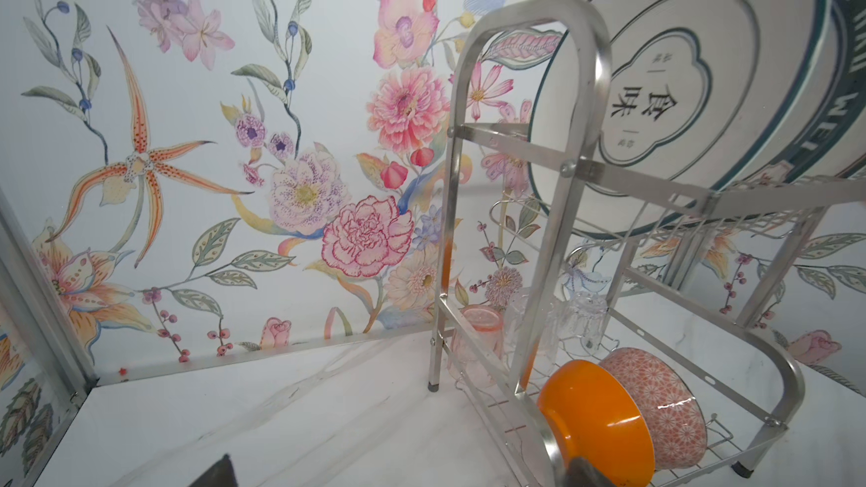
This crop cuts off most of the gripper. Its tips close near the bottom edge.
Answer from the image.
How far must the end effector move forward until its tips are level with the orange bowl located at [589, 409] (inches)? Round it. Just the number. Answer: 6
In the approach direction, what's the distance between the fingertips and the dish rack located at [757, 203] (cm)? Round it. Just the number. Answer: 10
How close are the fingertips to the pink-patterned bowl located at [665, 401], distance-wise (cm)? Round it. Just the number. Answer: 32
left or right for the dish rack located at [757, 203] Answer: right
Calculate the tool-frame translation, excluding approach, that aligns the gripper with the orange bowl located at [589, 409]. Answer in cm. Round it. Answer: right: 17, down: 14
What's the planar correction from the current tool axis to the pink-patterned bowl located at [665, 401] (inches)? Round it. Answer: right: 10, down: 5
